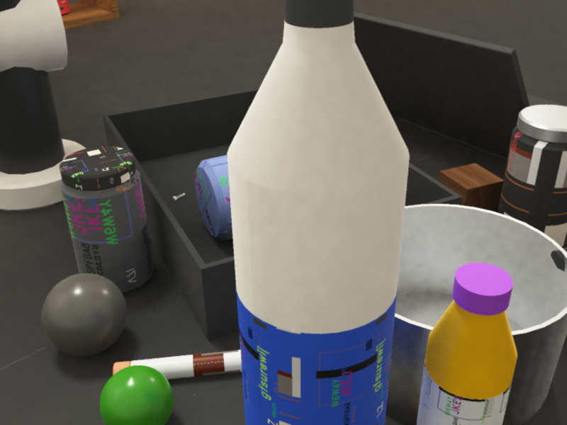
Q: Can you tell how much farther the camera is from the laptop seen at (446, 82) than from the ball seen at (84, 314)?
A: 29.2 centimeters.
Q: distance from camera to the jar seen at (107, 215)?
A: 53.7 centimeters.
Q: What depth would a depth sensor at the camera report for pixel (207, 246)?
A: 65.1 centimeters.
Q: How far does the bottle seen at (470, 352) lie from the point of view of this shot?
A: 33.4 centimeters.
